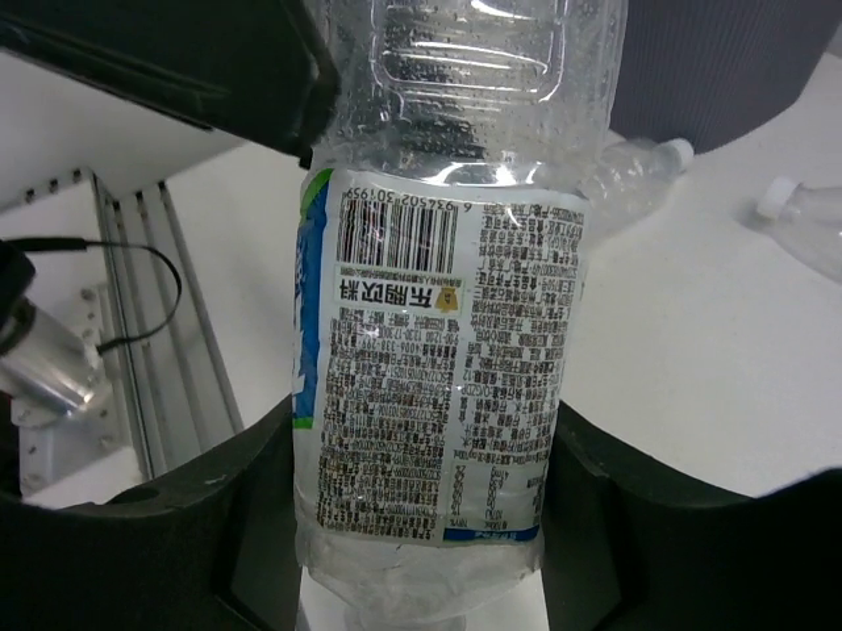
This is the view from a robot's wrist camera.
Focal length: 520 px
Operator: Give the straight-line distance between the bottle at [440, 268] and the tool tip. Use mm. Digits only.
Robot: 59
